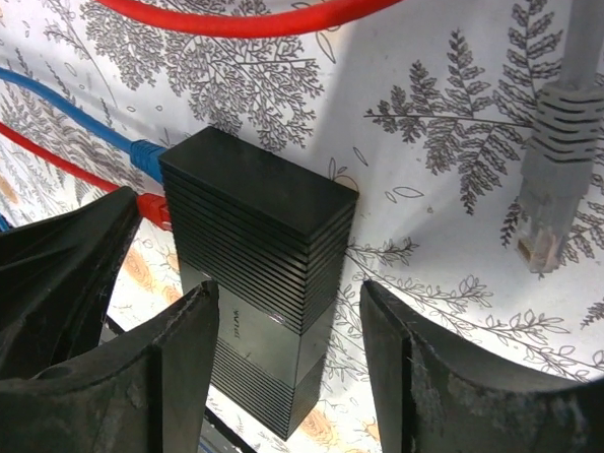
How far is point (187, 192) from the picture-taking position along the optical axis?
6.00 inches

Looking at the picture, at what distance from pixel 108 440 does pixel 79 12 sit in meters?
0.183

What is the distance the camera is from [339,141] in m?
0.138

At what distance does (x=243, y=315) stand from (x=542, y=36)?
0.132m

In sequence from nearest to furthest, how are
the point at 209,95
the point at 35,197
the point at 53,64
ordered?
the point at 209,95
the point at 53,64
the point at 35,197

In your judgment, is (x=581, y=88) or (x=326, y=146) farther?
(x=326, y=146)

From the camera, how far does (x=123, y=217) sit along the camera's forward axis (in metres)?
0.207

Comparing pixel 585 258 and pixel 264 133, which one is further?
pixel 264 133

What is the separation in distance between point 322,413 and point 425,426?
0.175 m

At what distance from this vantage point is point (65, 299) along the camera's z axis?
17.8cm

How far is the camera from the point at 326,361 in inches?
8.17

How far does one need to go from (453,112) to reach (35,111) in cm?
24.9

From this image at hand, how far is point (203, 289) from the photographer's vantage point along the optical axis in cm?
12.9

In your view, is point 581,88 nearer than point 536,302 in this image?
Yes

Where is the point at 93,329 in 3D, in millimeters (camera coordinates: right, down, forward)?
(-94, 46, 193)

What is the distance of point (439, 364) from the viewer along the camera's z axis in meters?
0.077

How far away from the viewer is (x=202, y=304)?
12.1cm

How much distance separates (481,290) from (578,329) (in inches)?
1.05

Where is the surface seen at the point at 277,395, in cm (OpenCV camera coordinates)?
(-1.1, 7.5, 19.4)

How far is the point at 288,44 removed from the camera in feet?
0.427

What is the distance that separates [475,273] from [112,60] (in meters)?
0.167

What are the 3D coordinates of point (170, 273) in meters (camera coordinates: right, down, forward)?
(-0.079, 0.028, 0.261)

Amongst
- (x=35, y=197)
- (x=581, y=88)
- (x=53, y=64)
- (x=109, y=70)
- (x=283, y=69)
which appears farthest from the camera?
(x=35, y=197)
